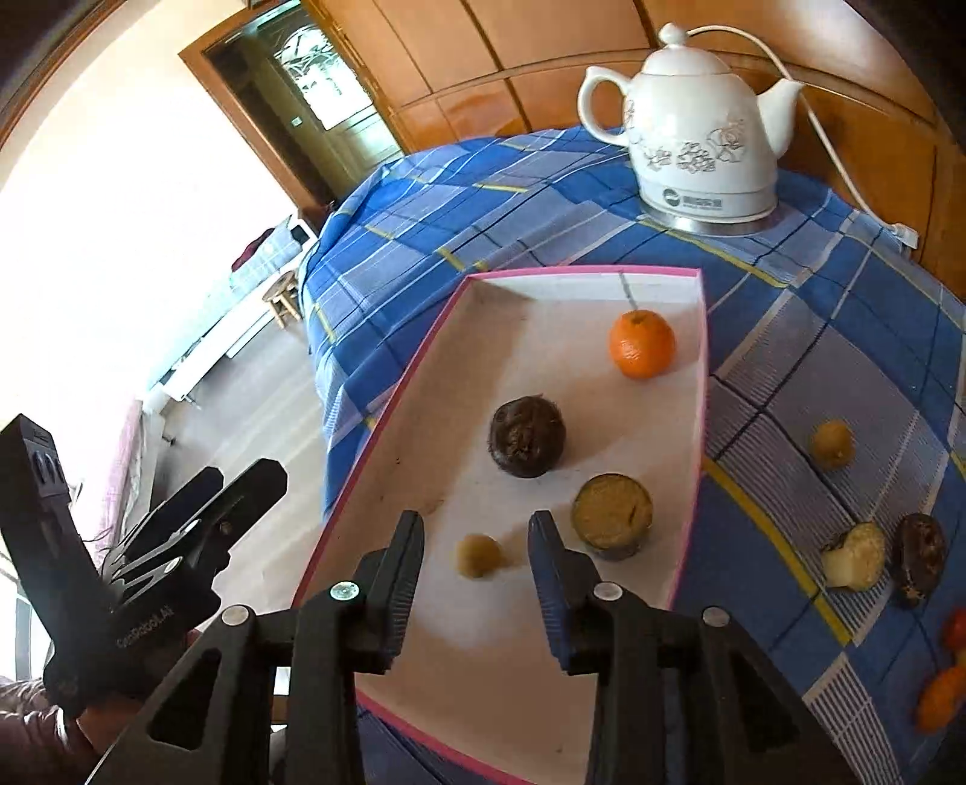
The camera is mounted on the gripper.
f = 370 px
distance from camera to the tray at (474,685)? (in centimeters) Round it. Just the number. 15
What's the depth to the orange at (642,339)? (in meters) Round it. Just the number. 0.19
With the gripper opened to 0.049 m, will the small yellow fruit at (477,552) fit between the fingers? Yes
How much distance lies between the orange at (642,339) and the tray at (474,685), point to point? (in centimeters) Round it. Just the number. 20
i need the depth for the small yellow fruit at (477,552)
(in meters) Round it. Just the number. 0.18
